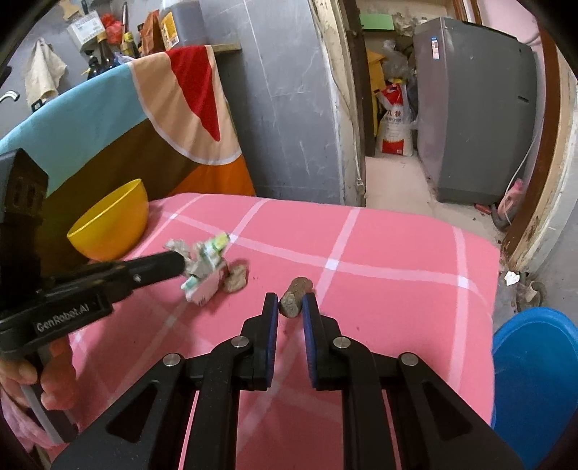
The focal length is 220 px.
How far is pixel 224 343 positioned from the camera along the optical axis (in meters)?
0.075

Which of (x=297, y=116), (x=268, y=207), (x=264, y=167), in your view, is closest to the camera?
(x=268, y=207)

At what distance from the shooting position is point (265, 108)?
1.617ft

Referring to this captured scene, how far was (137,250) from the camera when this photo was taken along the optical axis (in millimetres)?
220

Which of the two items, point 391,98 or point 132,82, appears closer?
point 132,82

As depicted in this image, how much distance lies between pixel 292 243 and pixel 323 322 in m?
0.104

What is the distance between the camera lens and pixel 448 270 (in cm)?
12.3

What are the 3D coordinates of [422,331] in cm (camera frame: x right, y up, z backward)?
(7.9, -5.3, -10.4)

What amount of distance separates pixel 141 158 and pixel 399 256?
37.7cm

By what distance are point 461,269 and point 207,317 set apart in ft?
0.623

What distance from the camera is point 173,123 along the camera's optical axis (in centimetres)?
31.0

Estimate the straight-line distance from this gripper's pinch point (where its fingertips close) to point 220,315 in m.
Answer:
0.060

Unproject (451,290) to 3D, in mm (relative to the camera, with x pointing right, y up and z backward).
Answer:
(107, -32, -112)

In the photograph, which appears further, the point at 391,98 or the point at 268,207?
the point at 391,98

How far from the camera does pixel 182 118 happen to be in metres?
0.319

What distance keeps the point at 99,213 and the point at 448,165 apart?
1068mm

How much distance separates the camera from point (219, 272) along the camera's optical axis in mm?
161

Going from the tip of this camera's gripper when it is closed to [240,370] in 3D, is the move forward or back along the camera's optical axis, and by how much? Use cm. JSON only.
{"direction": "back", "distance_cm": 6.3}

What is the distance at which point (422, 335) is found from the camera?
102mm

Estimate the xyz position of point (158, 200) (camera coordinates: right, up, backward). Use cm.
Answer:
(-21.0, 6.6, -31.5)

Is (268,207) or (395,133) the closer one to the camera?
(268,207)

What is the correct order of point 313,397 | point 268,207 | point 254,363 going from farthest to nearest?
point 268,207 → point 313,397 → point 254,363

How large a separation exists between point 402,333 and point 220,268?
0.430 ft

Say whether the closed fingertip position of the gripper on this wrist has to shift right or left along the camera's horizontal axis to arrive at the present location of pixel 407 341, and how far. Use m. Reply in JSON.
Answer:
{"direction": "right", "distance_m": 0.068}

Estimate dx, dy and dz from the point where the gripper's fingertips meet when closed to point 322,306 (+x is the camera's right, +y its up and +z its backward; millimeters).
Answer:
(22, -7, -14)

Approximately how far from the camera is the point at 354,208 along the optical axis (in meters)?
0.206

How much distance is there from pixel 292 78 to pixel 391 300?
505 millimetres
